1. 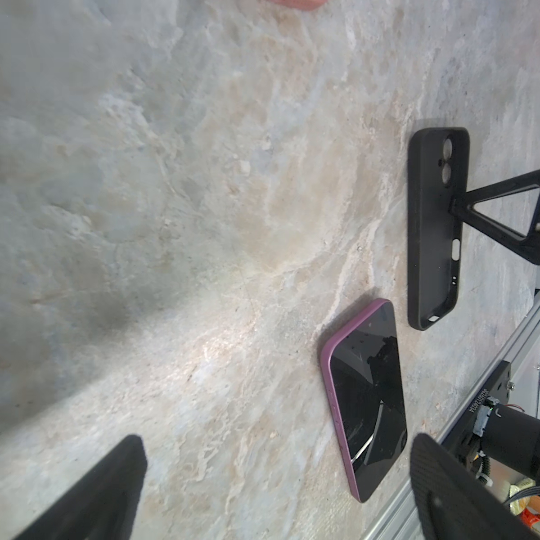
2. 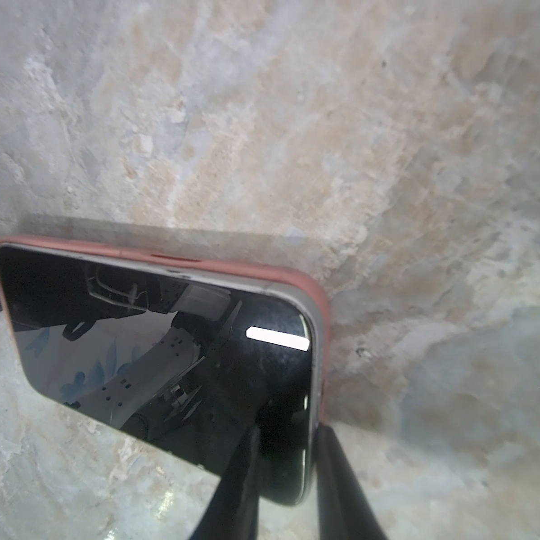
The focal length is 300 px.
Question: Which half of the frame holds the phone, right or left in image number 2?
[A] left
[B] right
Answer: [A]

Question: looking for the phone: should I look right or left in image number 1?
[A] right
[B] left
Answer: [A]

